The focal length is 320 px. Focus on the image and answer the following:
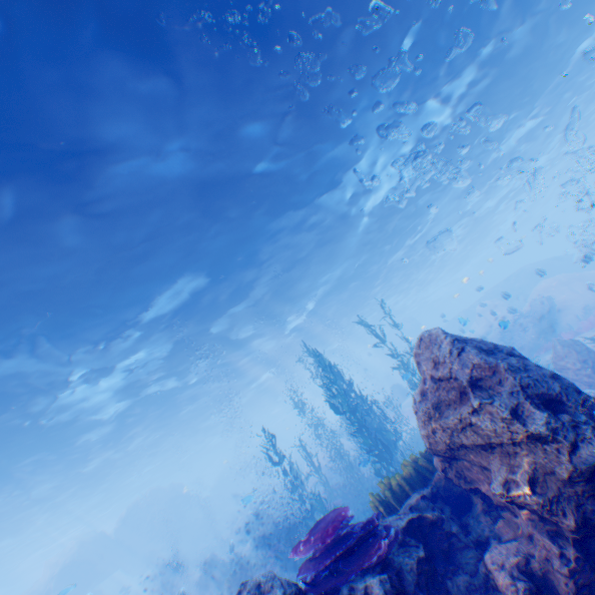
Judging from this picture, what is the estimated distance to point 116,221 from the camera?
980cm

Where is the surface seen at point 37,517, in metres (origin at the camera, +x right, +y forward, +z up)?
(-24.04, 29.58, -20.36)

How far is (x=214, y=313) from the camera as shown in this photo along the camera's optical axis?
1780cm

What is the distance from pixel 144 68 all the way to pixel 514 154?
27.5m

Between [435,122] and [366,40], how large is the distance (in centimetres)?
713

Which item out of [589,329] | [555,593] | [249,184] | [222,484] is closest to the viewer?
[555,593]

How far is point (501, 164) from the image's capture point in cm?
2499

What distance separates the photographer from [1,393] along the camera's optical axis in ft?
42.7

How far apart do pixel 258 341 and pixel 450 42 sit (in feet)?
68.0

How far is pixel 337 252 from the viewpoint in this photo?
20.7 m

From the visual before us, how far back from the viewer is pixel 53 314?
11.3m

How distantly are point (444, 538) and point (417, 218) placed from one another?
22531 millimetres

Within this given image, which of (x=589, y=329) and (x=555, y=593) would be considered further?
(x=589, y=329)

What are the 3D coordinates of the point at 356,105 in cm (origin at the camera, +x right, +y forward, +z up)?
(211, 1157, 687)

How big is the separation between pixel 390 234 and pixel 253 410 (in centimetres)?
3676

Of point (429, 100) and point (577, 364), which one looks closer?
point (577, 364)

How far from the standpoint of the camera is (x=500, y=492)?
4.00 metres

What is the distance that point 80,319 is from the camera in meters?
12.2

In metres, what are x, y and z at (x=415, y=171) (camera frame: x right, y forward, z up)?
(6.60, 17.98, 7.03)

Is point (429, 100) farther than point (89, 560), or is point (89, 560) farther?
point (89, 560)

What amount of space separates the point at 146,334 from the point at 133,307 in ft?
8.59

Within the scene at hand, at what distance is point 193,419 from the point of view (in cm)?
3338

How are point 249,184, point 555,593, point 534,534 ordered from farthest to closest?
point 249,184, point 534,534, point 555,593
